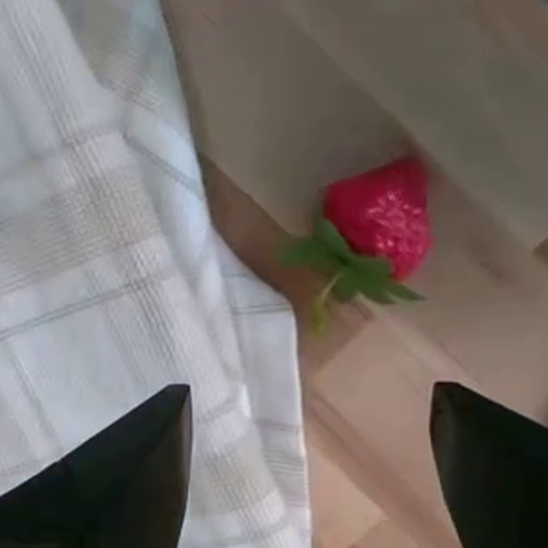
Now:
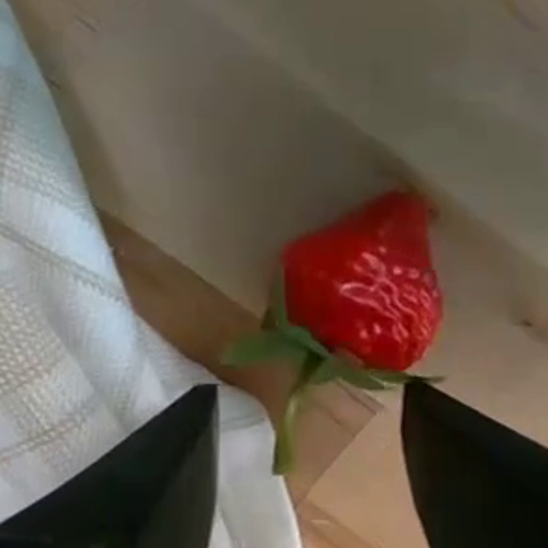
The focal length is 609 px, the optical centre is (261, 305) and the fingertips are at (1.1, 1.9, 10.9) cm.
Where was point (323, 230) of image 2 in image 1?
[356, 177]
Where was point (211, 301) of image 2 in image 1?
[264, 224]
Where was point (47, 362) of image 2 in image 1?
[152, 229]
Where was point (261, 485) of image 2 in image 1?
[279, 362]
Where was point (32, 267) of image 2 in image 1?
[146, 170]
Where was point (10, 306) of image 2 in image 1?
[132, 187]
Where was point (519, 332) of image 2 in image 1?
[479, 271]
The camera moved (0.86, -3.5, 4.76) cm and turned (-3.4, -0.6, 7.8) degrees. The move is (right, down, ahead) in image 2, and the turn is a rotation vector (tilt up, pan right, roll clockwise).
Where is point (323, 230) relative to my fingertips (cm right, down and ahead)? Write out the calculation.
In image 1: (356, 177)
Lens distortion: small
Without the rotation = (356, 177) rotated by (3.4, 0.6, -7.8) degrees = (343, 126)
Parallax in y = 126 − 230 = -104 px
Pixels from centre = 126 − 305 = -179 px
Depth = (focal length × move down − pixels from centre × move ahead) ÷ parallax = (609 × (-3.5) − (-179) × 4.76) ÷ (-104) = (-2131.5 − (-852.04)) ÷ (-104) = -1279.46 ÷ (-104) = 12.3 cm
Right of the camera = (x − centre x) × depth ÷ focal length = (323 − 261) × 12.3 ÷ 609 = 1.3 cm
Down from the camera = (y − centre y) × depth ÷ focal length = (230 − 305) × 12.3 ÷ 609 = -1.5 cm
From the fingertips = (right, down, depth) − fingertips = (1.3, -1.5, 12.3) − (1.1, 1.9, 10.9) = (0.2, -3.4, 1.4) cm
If I closed now, would that point be between the fingertips? no
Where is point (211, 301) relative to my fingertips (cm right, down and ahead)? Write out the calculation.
In image 1: (264, 224)
Lens distortion: small
Without the rotation = (264, 224) rotated by (3.4, 0.6, -7.8) degrees = (257, 187)
Parallax in y = 187 − 301 = -114 px
Pixels from centre = 187 − 305 = -118 px
Depth = (focal length × move down − pixels from centre × move ahead) ÷ parallax = (609 × (-3.5) − (-118) × 4.76) ÷ (-114) = (-2131.5 − (-561.68)) ÷ (-114) = -1569.82 ÷ (-114) = 13.8 cm
Right of the camera = (x − centre x) × depth ÷ focal length = (211 − 261) × 13.8 ÷ 609 = -1.1 cm
Down from the camera = (y − centre y) × depth ÷ focal length = (301 − 305) × 13.8 ÷ 609 = -0.1 cm
From the fingertips = (right, down, depth) − fingertips = (-1.1, -0.1, 13.8) − (1.1, 1.9, 10.9) = (-2.2, -2.0, 2.9) cm
If I closed now, would that point be between the fingertips? no
